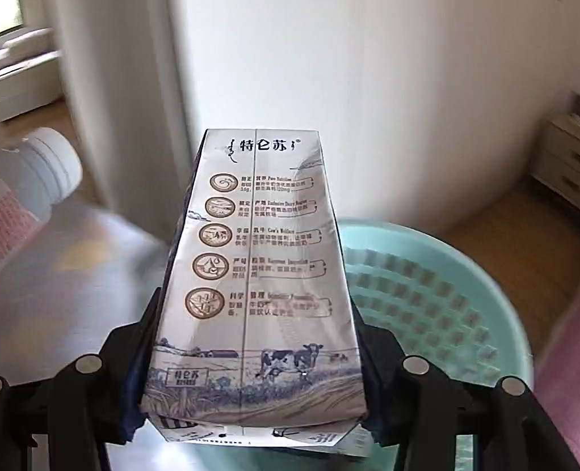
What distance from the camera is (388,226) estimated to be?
1.060 ft

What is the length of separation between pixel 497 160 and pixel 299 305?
59.61 inches

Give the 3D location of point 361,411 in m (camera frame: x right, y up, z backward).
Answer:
(0.017, -0.041, -0.074)

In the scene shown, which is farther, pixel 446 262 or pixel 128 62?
pixel 128 62

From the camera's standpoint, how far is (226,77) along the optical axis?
482 mm

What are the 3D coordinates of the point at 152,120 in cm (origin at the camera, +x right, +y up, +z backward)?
(-37.1, 31.3, -86.2)

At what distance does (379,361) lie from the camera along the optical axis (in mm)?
84

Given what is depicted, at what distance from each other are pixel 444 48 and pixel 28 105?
12.115 feet

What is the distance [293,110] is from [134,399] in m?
0.595

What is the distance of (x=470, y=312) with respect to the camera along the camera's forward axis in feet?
0.934

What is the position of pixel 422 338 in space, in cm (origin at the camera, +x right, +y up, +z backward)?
(14.4, -11.1, -34.8)

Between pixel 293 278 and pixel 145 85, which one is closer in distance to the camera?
pixel 293 278

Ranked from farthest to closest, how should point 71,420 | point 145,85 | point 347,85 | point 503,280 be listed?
point 503,280, point 145,85, point 347,85, point 71,420

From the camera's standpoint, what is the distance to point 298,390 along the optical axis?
7.8cm

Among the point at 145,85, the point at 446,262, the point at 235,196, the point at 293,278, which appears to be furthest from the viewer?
the point at 145,85

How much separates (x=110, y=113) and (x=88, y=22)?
303mm

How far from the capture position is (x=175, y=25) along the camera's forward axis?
40.4cm

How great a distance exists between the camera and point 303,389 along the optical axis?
7.8 centimetres

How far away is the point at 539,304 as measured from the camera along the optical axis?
104.8 centimetres

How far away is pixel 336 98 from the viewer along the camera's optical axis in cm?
64.6

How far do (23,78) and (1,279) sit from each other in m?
3.612

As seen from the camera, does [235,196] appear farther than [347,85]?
No

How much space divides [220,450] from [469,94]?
109.2cm
